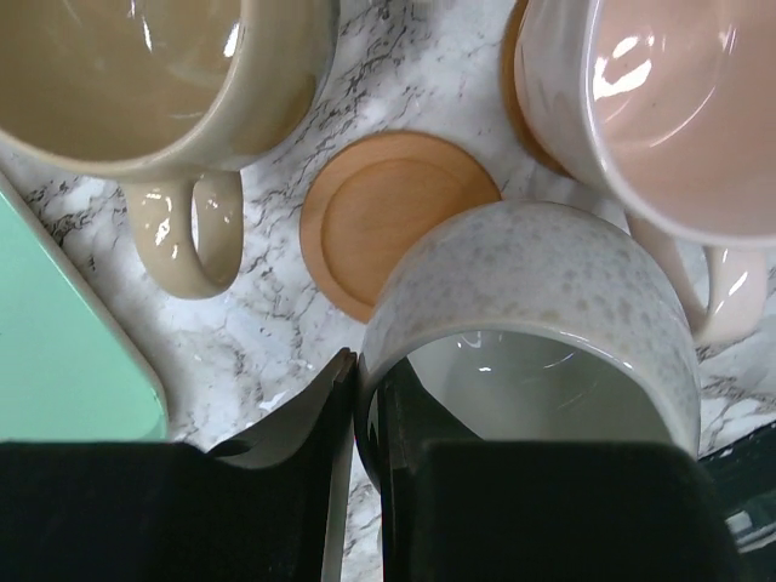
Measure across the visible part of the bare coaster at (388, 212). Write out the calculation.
Physical span ~ 8.4 cm
Opposite edges: (310, 276), (452, 144)
Apparent span = sqrt((452 - 310)**2 + (276 - 144)**2) = 194 px
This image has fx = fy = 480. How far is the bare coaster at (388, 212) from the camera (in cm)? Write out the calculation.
Distance = focal length * physical span / apparent span = 480 * 8.4 / 194 = 20.8 cm
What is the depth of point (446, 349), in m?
0.193
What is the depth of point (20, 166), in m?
0.208
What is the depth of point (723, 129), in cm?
15.7
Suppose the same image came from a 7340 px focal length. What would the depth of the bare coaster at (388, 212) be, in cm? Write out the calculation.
Distance = focal length * physical span / apparent span = 7340 * 8.4 / 194 = 317.8 cm
